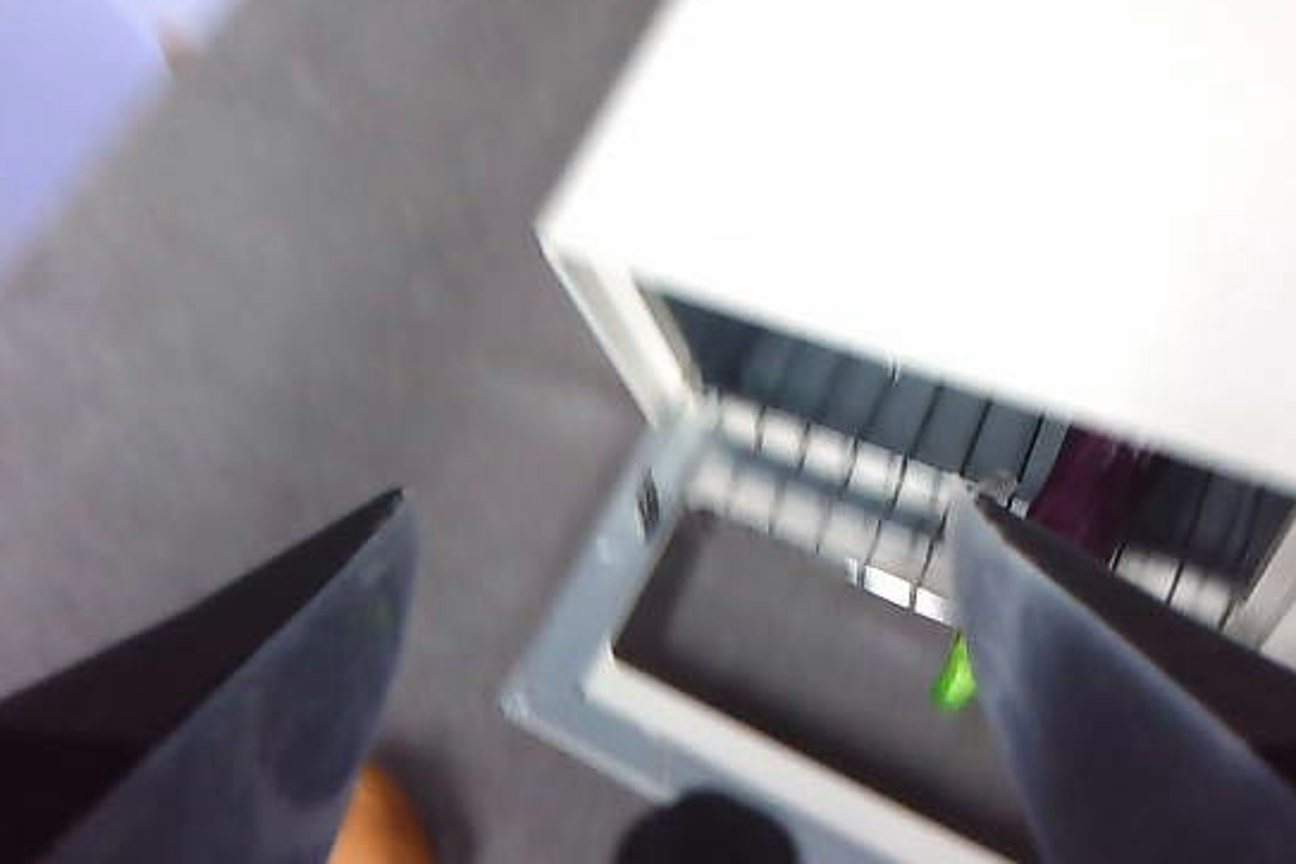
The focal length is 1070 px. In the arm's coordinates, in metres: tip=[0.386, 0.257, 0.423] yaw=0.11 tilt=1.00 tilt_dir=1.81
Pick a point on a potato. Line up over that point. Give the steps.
Potato: at (375, 834)
Spot straight below the gripper: below the image
Gap right in the image ≈ -0.208 m
Gap up in the image ≈ 0.028 m
Image right, in the arm's axes = (cos(yaw), sin(yaw)) = (cos(0.11), sin(0.11)) = (0.994, 0.110)
Image up, in the arm's axes = (-sin(yaw), cos(yaw)) = (-0.110, 0.994)
Move = gap right · image right + gap up · image up = -0.208 · (0.994, 0.110) + 0.028 · (-0.110, 0.994) = (-0.210, 0.005) m
Target = tip + move = (0.386, 0.257) + (-0.210, 0.005) = (0.176, 0.262) m
Length of the move = √((-0.210)² + 0.005²) = 0.210 m
Already lined up (within 0.02 m)? 0.210 ≥ 0.02, so no
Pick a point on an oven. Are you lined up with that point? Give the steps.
Oven: at (1032, 168)
Spot straight below the gripper: below the image
Gap right in the image ≈ 0.087 m
Gap up in the image ≈ 0.204 m
Image right, in the arm's axes = (cos(yaw), sin(yaw)) = (cos(0.11), sin(0.11)) = (0.994, 0.110)
Image up, in the arm's axes = (-sin(yaw), cos(yaw)) = (-0.110, 0.994)
Move = gap right · image right + gap up · image up = 0.087 · (0.994, 0.110) + 0.204 · (-0.110, 0.994) = (0.064, 0.212) m
Target = tip + move = (0.386, 0.257) + (0.064, 0.212) = (0.450, 0.469) m
Length of the move = √(0.064² + 0.212²) = 0.221 m
Lined up (within 0.02 m)? 0.221 ≥ 0.02, so no
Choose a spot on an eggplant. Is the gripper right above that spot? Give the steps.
Eggplant: at (1096, 485)
Spot straight below the gripper: below the image
Gap right in the image ≈ 0.105 m
Gap up in the image ≈ 0.127 m
Image right, in the arm's axes = (cos(yaw), sin(yaw)) = (cos(0.11), sin(0.11)) = (0.994, 0.110)
Image up, in the arm's axes = (-sin(yaw), cos(yaw)) = (-0.110, 0.994)
Move = gap right · image right + gap up · image up = 0.105 · (0.994, 0.110) + 0.127 · (-0.110, 0.994) = (0.090, 0.138) m
Target = tip + move = (0.386, 0.257) + (0.090, 0.138) = (0.476, 0.395) m
Length of the move = √(0.090² + 0.138²) = 0.165 m
Lined up (within 0.02 m)? 0.165 ≥ 0.02, so no
